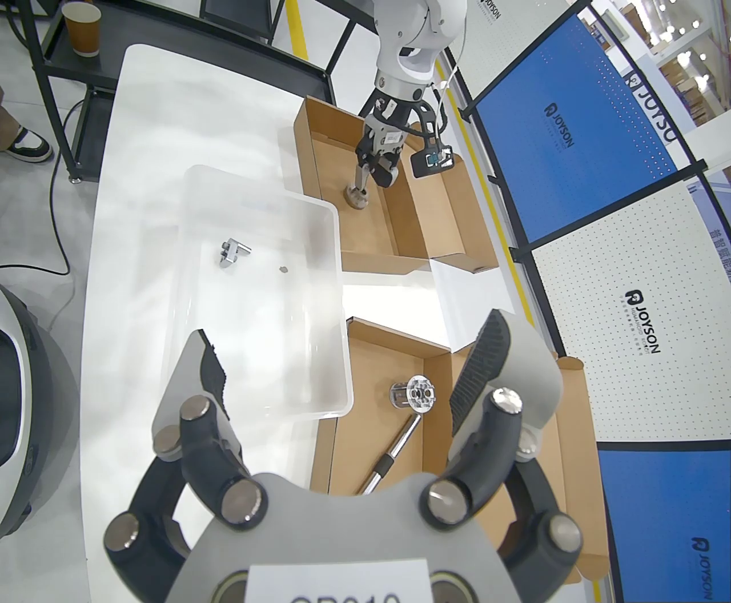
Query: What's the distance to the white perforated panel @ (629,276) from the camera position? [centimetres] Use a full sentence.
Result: From where the picture was taken, the white perforated panel @ (629,276) is about 154.8 cm away.
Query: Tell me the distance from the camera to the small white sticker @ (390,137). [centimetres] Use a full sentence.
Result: Along the camera's viewing axis, the small white sticker @ (390,137) is 43.0 cm out.
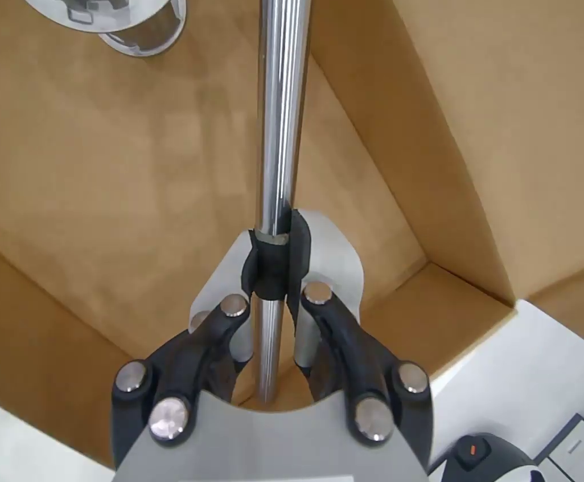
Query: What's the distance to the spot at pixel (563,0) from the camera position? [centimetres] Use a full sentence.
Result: From where the picture was taken, the spot at pixel (563,0) is about 8.5 cm away.
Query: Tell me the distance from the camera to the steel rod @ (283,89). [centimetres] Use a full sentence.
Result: Along the camera's viewing axis, the steel rod @ (283,89) is 8.9 cm out.
